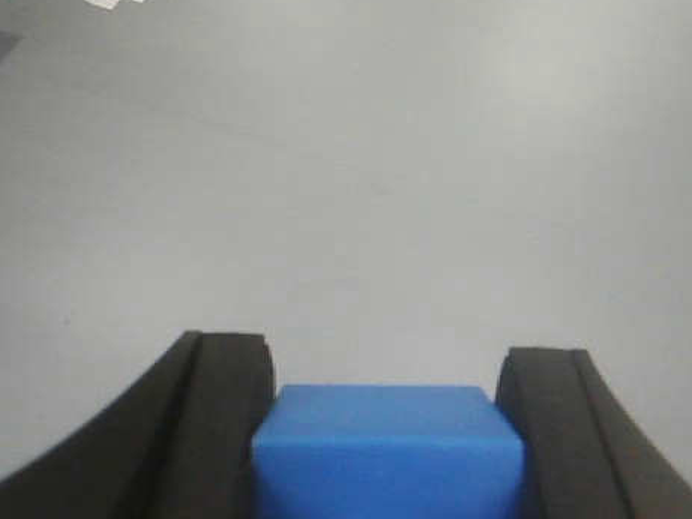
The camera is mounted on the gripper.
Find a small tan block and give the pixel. I'd need a view that shows the small tan block, and this one doesn't.
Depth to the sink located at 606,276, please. I'd need a view that shows the sink, and this one doesn't.
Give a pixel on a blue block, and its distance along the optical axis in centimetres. 386,483, 9.2 centimetres
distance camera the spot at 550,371 10.3 centimetres
